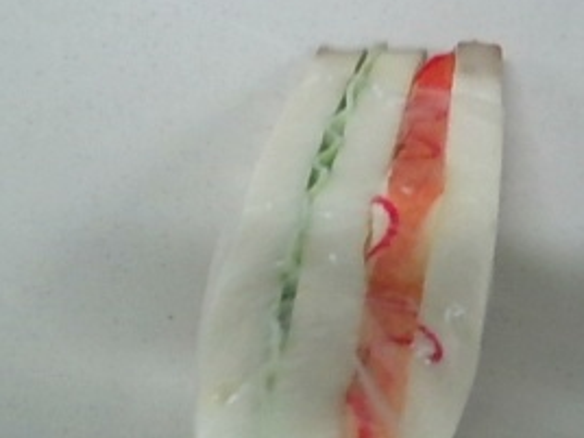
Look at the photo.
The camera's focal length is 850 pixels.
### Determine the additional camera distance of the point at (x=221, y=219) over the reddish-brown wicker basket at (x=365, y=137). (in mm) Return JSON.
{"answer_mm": null}

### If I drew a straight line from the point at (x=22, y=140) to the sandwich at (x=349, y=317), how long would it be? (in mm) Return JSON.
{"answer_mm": 118}

